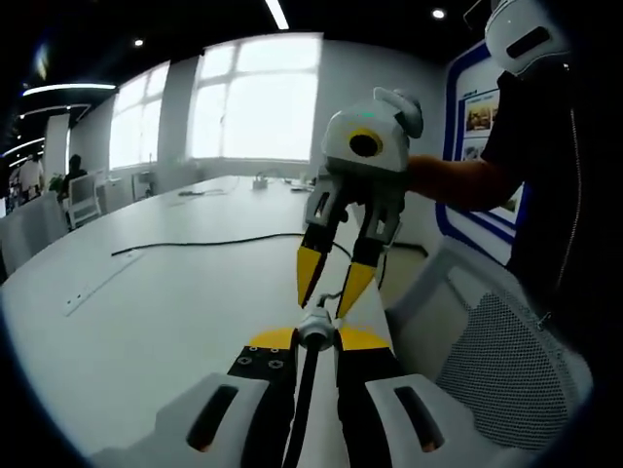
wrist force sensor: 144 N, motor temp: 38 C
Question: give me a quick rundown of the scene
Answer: A gripper with yellow-tipped fingers holds a metal fitting on a black cable, with a second similar gripper reaching toward it from above, held by a person in dark clothes on the right. They're at a long white table with grey chairs beside it. Bright windows line the far wall, and there's a blue-bordered display board on the right.

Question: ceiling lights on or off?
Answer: They're on.

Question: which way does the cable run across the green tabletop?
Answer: The tabletop is white, not green, and the black cable runs roughly sideways across it.

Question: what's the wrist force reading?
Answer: 144 N

Question: Checking: how far is the surface at (276,322) from my camera right now (centimeters)? Answer in a sentence.
Answer: Relative to the camera, the surface at (276,322) sits at a depth of 29.0 cm.

Question: Guess how far the surface at (470,255) is from the lens. (Unit: centimeters) Answer in a sentence.
Answer: The camera is separated from the surface at (470,255) by 22.0 cm.

Question: is the surface at (245,147) nearer to camera compared to the gland seen at (316,332)
Answer: Nope

